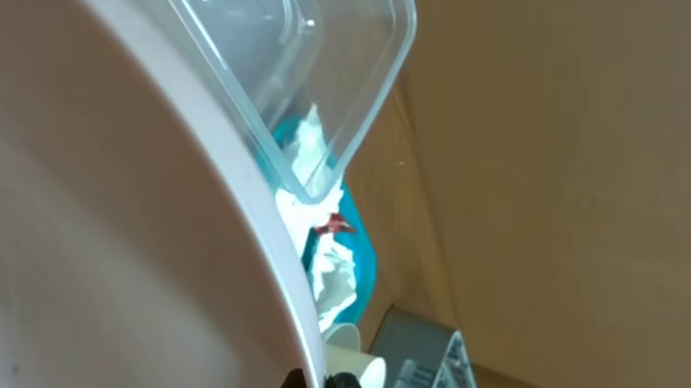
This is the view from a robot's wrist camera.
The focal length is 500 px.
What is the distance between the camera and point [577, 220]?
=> Roughly 0.672 meters
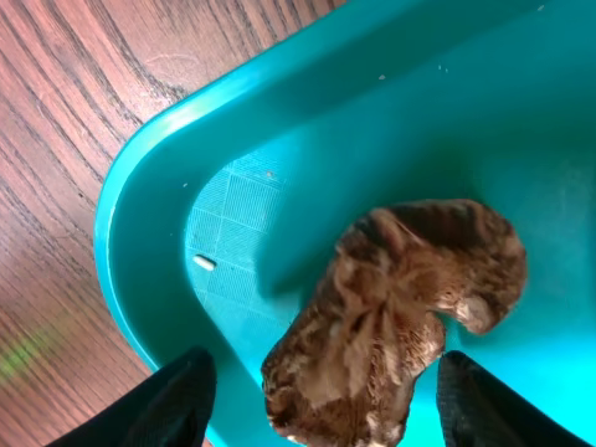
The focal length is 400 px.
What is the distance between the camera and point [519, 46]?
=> Roughly 0.070 meters
